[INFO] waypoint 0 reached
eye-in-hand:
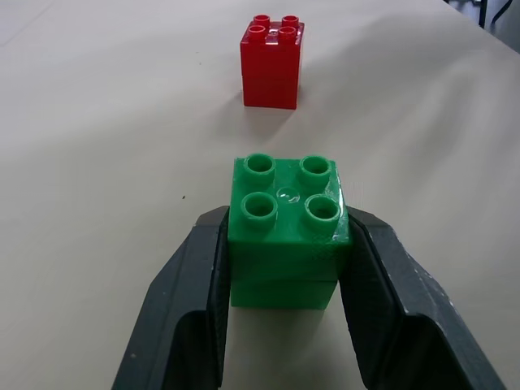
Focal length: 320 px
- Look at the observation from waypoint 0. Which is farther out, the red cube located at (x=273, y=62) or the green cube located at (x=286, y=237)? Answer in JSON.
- {"answer": "red cube"}
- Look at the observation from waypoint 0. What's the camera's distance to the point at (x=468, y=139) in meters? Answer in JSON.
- {"answer_m": 0.16}
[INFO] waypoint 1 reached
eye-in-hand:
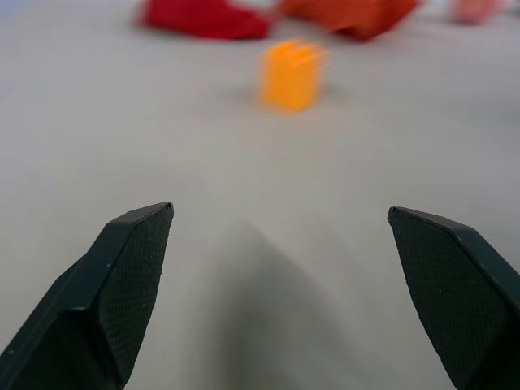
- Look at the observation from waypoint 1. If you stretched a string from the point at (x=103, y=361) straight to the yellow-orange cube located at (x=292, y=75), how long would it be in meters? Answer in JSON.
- {"answer_m": 0.20}
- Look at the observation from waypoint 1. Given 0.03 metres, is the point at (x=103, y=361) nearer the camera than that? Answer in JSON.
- {"answer": false}
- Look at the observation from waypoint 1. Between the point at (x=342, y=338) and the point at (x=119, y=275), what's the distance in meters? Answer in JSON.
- {"answer_m": 0.07}
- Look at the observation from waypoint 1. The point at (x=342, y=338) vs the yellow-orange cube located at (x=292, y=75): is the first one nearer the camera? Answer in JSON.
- {"answer": true}
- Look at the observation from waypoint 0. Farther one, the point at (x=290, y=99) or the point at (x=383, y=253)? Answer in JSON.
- {"answer": "point at (x=290, y=99)"}
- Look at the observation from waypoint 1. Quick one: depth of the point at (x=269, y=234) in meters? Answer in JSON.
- {"answer_m": 0.14}
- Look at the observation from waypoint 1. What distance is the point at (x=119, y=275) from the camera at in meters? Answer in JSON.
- {"answer_m": 0.06}
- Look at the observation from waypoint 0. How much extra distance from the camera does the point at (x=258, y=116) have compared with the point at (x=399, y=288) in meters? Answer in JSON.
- {"answer_m": 0.12}
